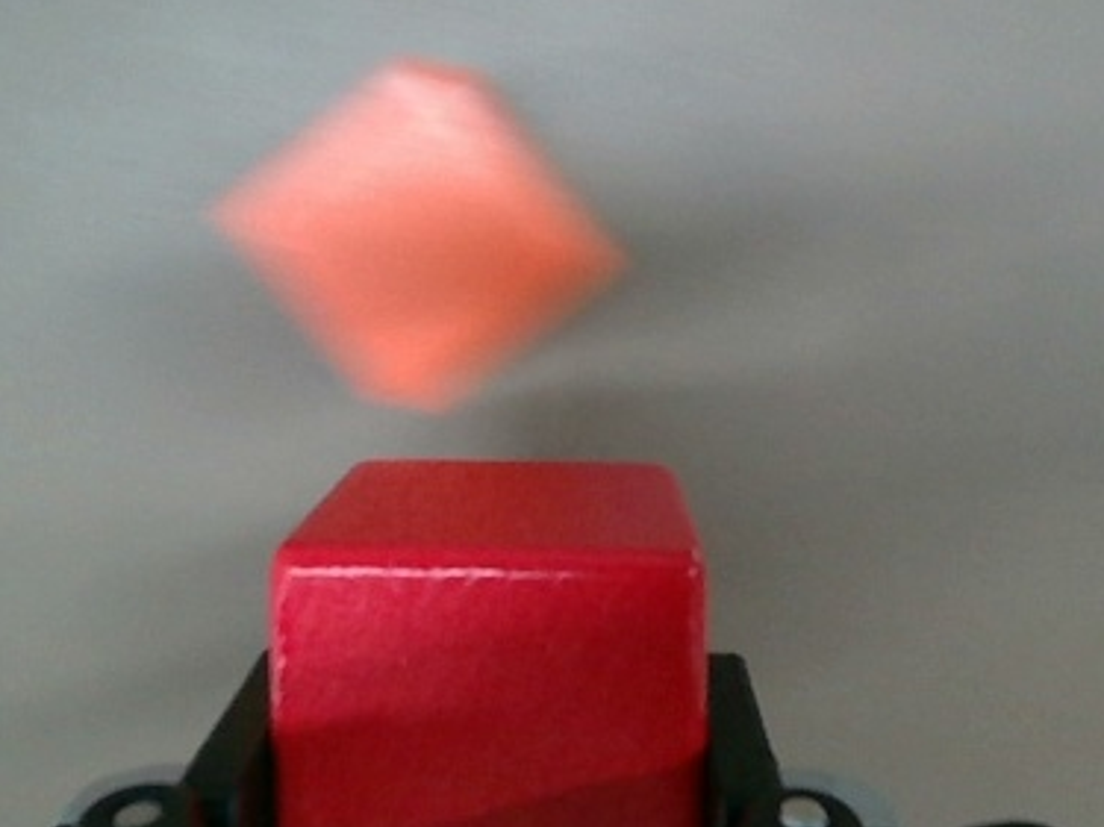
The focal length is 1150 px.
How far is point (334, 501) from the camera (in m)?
0.154
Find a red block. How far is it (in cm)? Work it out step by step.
Pixel: (487, 622)
Edges: (275, 712), (705, 712)
Size in pixels = 705 - 275 = 430 px
Actual size ≈ 4.9 cm
Depth = focal length * actual size / size in pixels = 1150 * 4.9 / 430 = 13.1 cm
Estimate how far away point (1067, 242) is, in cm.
27.5
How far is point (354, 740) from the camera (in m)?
0.131
